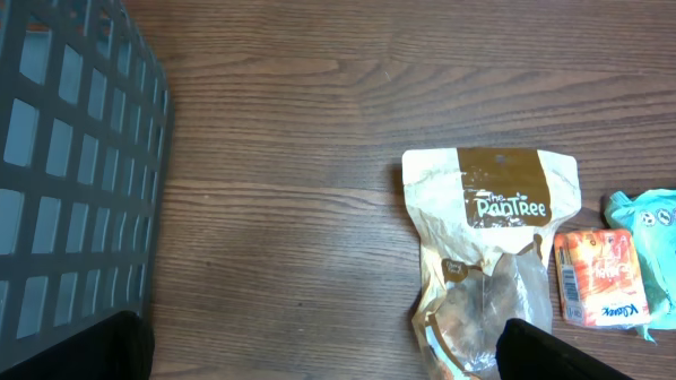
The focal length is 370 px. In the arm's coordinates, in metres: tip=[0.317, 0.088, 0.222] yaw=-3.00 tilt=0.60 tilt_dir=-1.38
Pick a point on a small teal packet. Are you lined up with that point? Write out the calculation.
Small teal packet: at (648, 215)
Spot straight below the gripper: (327, 280)
Error right in the picture ≈ 0.261 m
Error up in the picture ≈ 0.058 m
Picture right, in the arm's axes = (cos(yaw), sin(yaw)) = (cos(-3.00), sin(-3.00)) = (-0.990, -0.141)
Picture up, in the arm's axes = (-sin(yaw), cos(yaw)) = (0.141, -0.990)
Move = error right · picture right + error up · picture up = 0.261 · (-0.990, -0.141) + 0.058 · (0.141, -0.990) = (-0.250, -0.094) m
Goal = tip + move = (0.317, 0.088) + (-0.250, -0.094) = (0.067, -0.006) m
Distance to move = √((-0.250)² + (-0.094)²) = 0.267 m
Lined up (within 0.02 m)? 0.267 ≥ 0.02, so no
